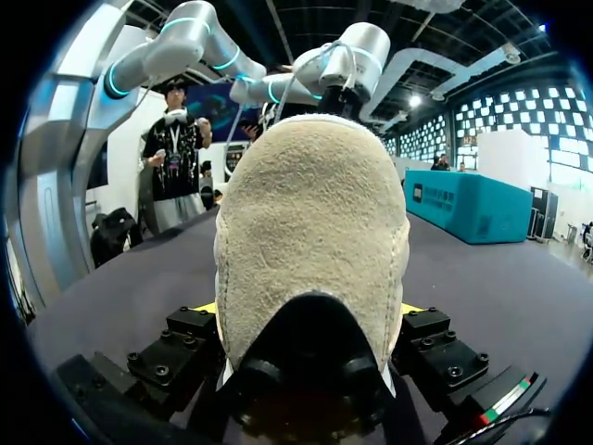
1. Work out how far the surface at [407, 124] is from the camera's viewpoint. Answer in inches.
about 218.7 inches
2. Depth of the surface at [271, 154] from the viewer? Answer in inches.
about 2.3 inches
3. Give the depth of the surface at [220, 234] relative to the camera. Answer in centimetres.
about 6.2 centimetres
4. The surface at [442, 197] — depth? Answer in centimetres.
about 39.3 centimetres
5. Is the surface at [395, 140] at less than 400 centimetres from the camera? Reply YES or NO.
NO
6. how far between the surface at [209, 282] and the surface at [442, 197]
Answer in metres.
about 0.499 metres
